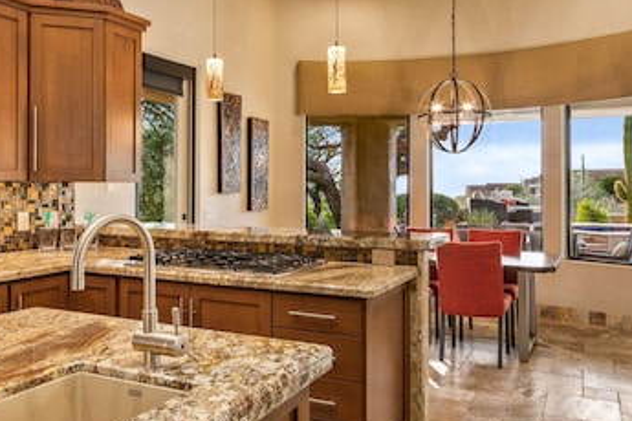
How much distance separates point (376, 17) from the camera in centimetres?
644

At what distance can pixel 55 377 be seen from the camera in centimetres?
126

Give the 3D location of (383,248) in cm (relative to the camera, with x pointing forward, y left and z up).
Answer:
(308, -34, -19)

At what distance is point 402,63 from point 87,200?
145 inches

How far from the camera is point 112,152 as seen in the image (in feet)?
11.8

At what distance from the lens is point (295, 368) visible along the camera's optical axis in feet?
4.18

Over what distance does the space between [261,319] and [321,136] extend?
13.6 feet

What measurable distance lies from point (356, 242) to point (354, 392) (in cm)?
81

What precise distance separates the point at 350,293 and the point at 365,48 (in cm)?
450

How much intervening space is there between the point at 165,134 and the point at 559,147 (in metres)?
3.76

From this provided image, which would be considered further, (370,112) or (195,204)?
(370,112)

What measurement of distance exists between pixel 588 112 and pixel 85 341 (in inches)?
220

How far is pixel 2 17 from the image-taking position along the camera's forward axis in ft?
10.1

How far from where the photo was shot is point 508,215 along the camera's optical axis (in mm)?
6298

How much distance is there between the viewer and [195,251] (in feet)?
11.3

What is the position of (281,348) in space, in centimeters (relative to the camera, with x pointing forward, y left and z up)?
(142, 8, -32)

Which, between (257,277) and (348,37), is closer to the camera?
(257,277)

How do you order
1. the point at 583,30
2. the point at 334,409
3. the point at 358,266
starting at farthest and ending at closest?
the point at 583,30 → the point at 358,266 → the point at 334,409

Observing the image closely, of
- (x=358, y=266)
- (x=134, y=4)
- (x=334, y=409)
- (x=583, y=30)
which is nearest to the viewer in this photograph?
(x=334, y=409)

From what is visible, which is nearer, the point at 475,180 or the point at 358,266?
the point at 358,266

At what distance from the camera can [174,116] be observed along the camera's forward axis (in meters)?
5.05

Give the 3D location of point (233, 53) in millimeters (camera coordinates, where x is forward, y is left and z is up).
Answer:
(5682, 797, 1508)

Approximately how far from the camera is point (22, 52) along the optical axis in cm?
321
